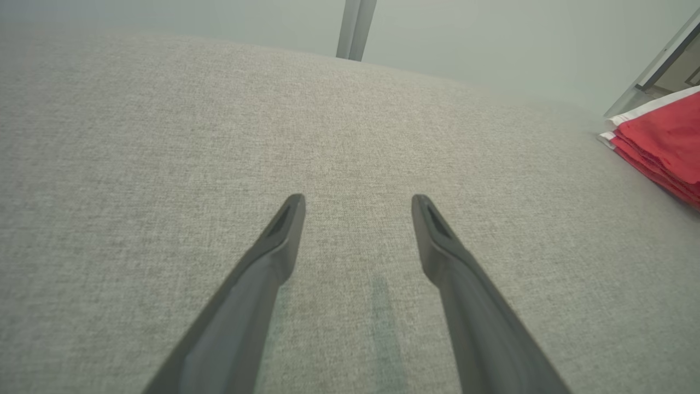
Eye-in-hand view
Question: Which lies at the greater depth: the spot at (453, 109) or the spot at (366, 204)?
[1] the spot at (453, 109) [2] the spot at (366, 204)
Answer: 1

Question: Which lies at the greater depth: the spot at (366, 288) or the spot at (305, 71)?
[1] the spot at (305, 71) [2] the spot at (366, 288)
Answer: 1

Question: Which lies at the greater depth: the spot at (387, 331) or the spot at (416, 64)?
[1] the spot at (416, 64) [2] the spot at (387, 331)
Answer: 1

